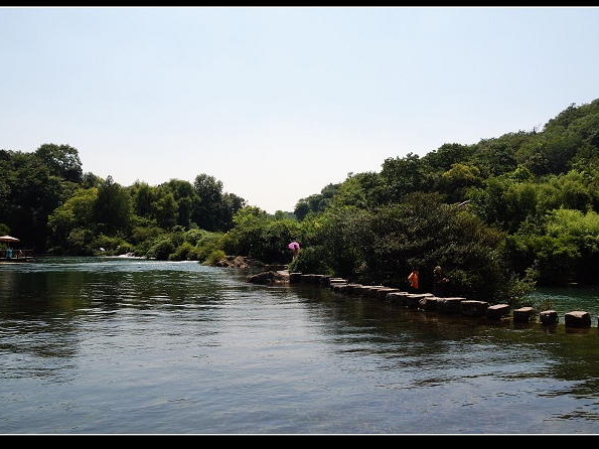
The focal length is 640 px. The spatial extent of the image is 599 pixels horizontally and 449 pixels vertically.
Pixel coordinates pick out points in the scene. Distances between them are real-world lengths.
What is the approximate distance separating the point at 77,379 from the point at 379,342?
5.52 m

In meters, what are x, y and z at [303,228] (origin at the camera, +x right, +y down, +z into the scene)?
(0.29, 0.25, 44.18)

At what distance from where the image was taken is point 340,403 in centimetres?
787

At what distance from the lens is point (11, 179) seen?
75.8 meters

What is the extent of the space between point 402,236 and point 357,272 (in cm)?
521

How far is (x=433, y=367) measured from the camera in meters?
9.84

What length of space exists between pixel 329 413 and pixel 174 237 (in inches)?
2240

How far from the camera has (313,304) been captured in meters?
19.4

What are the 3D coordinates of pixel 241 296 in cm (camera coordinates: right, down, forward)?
(-206, 256, 2269)

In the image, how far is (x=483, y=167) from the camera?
195 ft

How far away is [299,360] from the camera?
1063 centimetres

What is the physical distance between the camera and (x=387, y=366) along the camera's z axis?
997 centimetres

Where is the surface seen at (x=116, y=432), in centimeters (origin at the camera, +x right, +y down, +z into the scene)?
(-199, 226, 700)

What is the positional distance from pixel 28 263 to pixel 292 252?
71.5 ft

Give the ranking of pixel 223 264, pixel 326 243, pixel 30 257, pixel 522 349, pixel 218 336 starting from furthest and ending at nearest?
pixel 30 257 → pixel 223 264 → pixel 326 243 → pixel 218 336 → pixel 522 349

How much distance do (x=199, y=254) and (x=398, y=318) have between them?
4222 cm

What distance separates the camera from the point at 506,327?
13.9 meters

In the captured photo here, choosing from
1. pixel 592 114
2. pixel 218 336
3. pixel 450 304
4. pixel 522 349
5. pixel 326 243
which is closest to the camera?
pixel 522 349

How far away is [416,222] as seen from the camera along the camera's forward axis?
20.7m

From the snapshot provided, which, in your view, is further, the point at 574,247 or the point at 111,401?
the point at 574,247

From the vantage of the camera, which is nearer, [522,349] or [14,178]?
[522,349]

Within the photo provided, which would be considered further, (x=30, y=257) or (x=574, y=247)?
(x=30, y=257)

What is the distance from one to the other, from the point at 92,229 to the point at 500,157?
46.0 m
